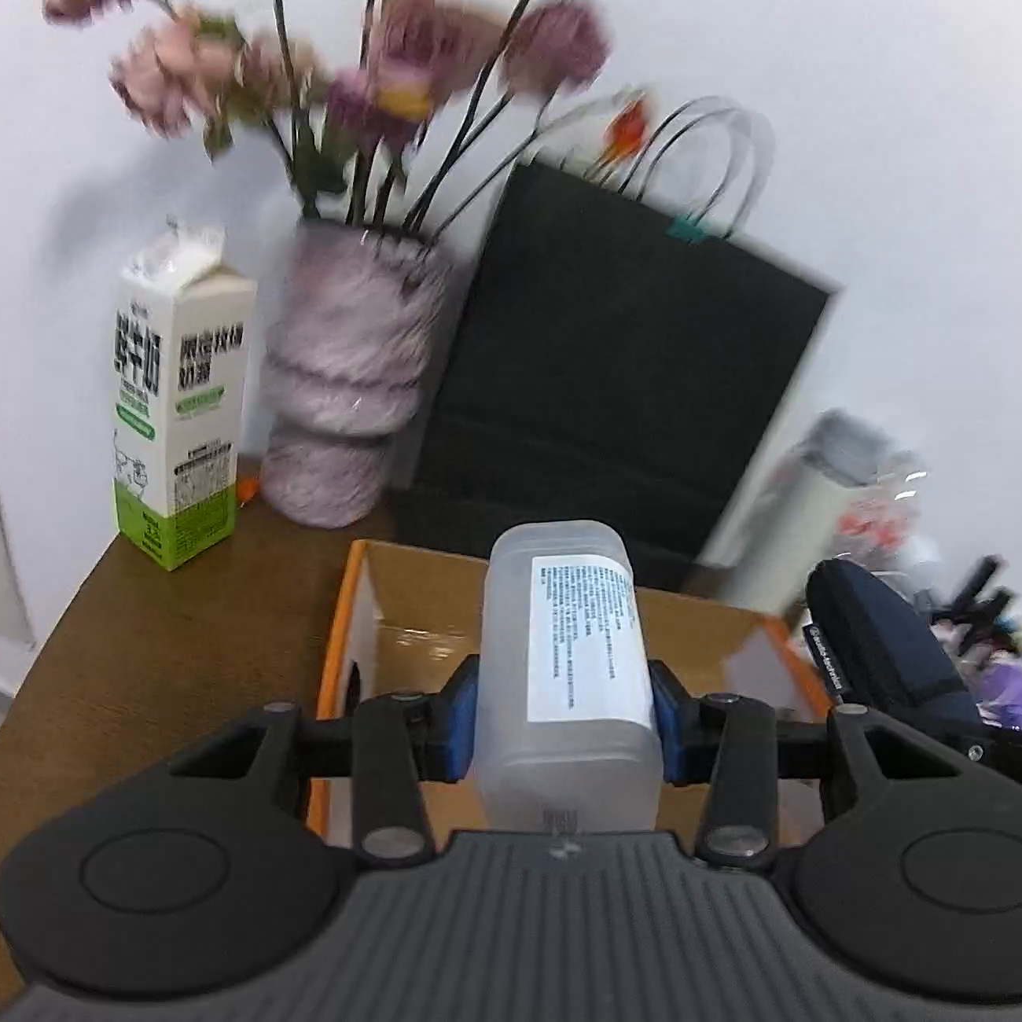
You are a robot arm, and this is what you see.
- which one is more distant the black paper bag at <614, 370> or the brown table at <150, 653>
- the black paper bag
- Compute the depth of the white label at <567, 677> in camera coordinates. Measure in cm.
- about 12.1cm
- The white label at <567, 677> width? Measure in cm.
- about 2.6cm
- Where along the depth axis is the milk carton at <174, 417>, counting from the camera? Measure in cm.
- about 28.6cm
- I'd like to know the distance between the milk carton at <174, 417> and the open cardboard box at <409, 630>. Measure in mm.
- about 213mm
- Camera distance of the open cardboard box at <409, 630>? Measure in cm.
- about 39.4cm
